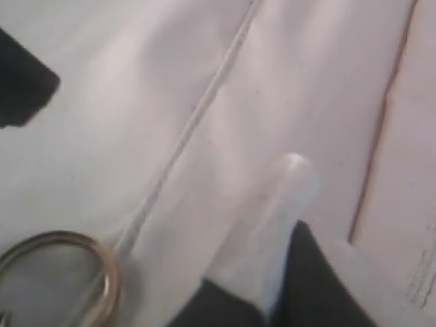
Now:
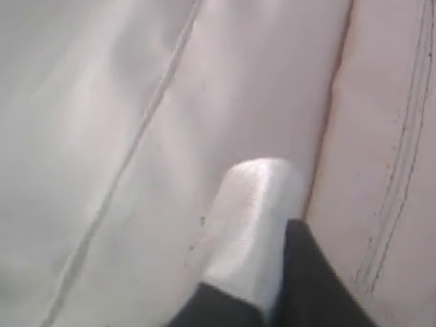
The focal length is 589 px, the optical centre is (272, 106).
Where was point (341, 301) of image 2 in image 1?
on the gripper
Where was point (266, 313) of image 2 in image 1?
on the gripper
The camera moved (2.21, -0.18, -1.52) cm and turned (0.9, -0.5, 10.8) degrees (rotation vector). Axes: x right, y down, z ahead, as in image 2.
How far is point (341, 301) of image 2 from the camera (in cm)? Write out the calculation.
Match in image 1: it moves with the camera, so can't triangulate
Depth by eye ≈ 8.6 cm
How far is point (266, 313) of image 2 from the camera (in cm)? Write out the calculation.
Match in image 1: it moves with the camera, so can't triangulate
Depth by eye ≈ 8.5 cm
